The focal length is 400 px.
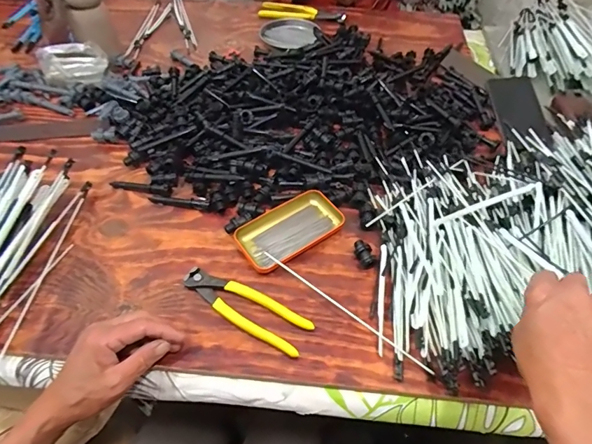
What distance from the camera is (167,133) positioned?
26.58 inches

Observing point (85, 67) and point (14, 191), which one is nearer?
point (14, 191)

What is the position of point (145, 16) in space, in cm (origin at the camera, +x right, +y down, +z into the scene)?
(-37.1, -50.8, 100.0)

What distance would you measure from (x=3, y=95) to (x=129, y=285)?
541 millimetres

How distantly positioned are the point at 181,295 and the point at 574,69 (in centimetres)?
85.4

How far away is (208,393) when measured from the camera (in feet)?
1.49

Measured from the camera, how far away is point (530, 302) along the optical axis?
1.149 ft

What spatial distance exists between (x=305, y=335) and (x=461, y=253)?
0.709 ft

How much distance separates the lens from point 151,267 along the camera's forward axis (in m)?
0.54

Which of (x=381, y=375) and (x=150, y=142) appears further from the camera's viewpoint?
(x=150, y=142)

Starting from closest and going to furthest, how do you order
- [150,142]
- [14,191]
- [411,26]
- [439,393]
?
1. [439,393]
2. [14,191]
3. [150,142]
4. [411,26]

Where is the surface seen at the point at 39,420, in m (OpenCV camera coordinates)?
(-0.240, 0.186, 0.379)

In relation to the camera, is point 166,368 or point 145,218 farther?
point 145,218

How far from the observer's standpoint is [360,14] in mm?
1038

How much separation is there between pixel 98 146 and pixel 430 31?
804 millimetres

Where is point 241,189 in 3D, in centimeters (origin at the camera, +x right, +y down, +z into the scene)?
(-8.0, -4.8, 59.7)

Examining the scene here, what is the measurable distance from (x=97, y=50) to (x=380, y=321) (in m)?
0.72

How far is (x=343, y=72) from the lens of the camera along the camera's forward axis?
76.7 centimetres

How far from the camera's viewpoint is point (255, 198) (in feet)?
1.94

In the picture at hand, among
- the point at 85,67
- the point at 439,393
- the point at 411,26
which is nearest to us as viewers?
the point at 439,393

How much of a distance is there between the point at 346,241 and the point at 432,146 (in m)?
0.22

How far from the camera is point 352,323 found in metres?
0.48

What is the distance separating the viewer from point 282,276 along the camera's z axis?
0.52 metres
